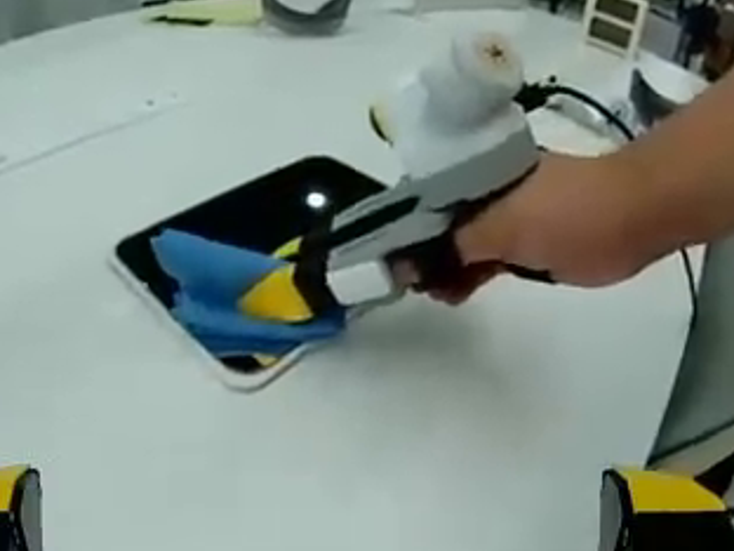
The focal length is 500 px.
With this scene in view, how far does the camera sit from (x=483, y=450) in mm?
265

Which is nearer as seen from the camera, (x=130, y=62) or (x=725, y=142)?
(x=725, y=142)

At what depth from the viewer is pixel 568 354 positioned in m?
0.330

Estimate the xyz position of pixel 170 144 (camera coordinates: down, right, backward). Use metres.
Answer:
(-0.134, -0.199, -0.470)

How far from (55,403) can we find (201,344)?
0.314 feet

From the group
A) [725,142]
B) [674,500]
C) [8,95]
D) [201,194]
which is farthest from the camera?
[8,95]

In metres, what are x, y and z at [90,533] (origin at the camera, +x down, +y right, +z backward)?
(0.126, -0.128, -0.189)

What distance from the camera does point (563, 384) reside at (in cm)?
30.9

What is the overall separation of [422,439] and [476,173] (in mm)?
144

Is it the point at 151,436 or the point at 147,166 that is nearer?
the point at 151,436

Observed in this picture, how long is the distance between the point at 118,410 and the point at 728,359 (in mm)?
471

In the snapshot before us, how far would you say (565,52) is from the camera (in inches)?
43.24

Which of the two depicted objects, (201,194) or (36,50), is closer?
(201,194)

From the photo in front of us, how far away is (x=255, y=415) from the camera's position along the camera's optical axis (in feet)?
0.854

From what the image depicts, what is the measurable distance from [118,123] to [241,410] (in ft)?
1.312

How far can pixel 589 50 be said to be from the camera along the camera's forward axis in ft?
4.007

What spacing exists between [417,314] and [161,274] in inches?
6.99

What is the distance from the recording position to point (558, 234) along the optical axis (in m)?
0.224

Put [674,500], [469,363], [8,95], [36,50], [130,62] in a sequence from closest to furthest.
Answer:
[674,500]
[469,363]
[8,95]
[130,62]
[36,50]

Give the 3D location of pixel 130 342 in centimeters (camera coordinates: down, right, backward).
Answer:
(4.2, -14.4, -28.0)

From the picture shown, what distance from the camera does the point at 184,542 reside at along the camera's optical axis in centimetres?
19.9

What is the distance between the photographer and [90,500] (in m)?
0.202

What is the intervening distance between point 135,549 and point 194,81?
0.591m
